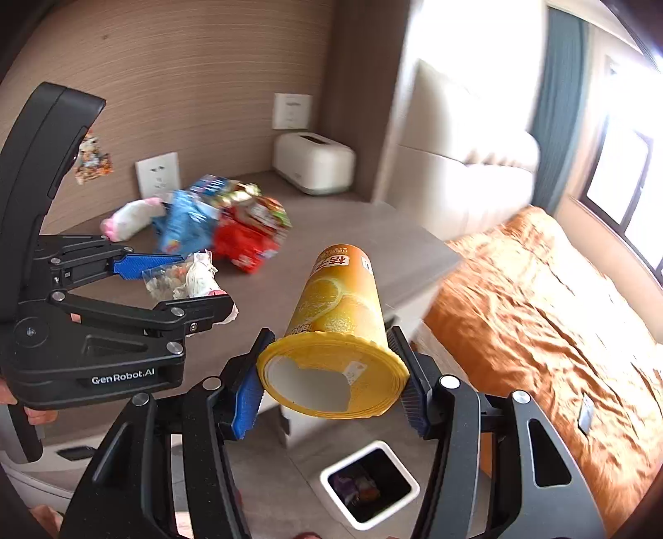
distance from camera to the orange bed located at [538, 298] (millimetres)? 761 mm.
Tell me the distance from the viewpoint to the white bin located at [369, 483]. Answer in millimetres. 625 mm.
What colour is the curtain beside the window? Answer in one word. Teal
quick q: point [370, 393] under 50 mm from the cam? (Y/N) N.
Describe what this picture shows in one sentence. A black robotic gripper holds a yellow canister with a lemon design above a white bin, with snack wrappers on a desk and a bed with orange bedding nearby.
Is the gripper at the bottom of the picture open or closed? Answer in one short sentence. It is partly open, with its jaws closed around a canister.
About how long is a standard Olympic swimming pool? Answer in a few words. About 50 metres
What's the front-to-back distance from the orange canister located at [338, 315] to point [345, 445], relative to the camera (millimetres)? 708 mm.
